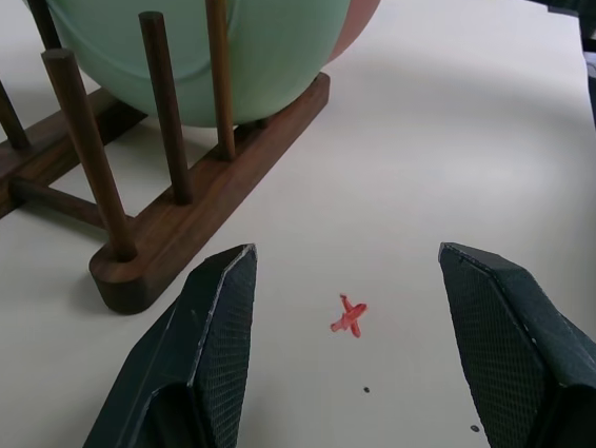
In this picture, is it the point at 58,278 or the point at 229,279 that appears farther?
the point at 58,278

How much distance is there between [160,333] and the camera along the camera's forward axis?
2.68 inches

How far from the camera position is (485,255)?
0.289 ft

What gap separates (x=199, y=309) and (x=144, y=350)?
0.035 ft

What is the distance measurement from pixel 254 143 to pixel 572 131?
0.242 metres

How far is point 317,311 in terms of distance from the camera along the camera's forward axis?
169mm

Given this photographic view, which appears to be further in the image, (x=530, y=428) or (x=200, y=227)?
(x=200, y=227)

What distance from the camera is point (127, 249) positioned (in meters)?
0.152

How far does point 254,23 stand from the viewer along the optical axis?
0.169m

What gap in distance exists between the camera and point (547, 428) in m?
0.060

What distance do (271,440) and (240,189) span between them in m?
0.118

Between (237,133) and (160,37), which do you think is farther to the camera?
(237,133)

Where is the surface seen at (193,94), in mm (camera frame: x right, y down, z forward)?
(-52, -64, 206)

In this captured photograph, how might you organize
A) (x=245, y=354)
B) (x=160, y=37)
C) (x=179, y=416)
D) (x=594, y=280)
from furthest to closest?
1. (x=594, y=280)
2. (x=160, y=37)
3. (x=245, y=354)
4. (x=179, y=416)

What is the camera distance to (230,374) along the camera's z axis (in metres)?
0.075

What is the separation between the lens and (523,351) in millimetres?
63

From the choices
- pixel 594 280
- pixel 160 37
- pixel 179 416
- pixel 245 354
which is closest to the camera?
pixel 179 416

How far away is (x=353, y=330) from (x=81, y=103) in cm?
12.0

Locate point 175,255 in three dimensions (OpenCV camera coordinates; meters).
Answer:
(-0.049, 0.013, 0.168)

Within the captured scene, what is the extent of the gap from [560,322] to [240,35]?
0.157 m

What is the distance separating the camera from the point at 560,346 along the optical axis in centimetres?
6.1

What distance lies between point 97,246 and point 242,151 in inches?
3.20

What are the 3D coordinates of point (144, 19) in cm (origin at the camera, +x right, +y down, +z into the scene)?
(-4.8, -6.5, 13.1)
